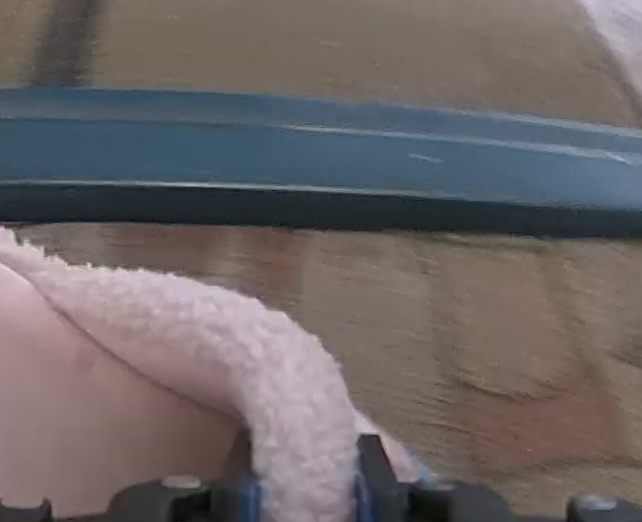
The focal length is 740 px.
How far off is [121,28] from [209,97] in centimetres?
16.1

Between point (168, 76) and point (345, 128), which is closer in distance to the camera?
point (345, 128)

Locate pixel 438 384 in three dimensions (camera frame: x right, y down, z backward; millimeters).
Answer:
(49, 51, -300)

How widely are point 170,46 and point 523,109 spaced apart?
0.804 ft

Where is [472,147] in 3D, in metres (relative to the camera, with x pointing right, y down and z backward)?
(0.077, -0.059, -0.369)

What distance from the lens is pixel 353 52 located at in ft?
1.636

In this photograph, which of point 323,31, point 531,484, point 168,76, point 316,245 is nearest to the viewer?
point 531,484

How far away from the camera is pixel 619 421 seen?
1.000ft

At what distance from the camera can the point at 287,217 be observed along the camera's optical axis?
1.088ft

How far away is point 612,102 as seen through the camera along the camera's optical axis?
1.742 ft

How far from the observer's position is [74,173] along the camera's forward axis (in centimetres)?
30.7

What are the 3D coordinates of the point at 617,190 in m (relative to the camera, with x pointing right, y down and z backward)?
(0.160, -0.039, -0.375)

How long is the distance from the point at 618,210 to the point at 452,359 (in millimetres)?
137

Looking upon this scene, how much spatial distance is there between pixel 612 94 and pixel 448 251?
0.288 metres

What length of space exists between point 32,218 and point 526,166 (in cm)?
24.4

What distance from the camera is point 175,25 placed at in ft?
1.589

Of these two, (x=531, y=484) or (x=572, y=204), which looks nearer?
(x=531, y=484)

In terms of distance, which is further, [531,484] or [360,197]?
[360,197]

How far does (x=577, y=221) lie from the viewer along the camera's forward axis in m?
0.364

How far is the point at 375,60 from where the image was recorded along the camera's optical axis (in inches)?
19.55

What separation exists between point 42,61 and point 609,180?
0.352 metres

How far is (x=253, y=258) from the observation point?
320 millimetres

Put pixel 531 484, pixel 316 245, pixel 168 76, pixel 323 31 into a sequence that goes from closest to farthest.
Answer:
1. pixel 531 484
2. pixel 316 245
3. pixel 168 76
4. pixel 323 31
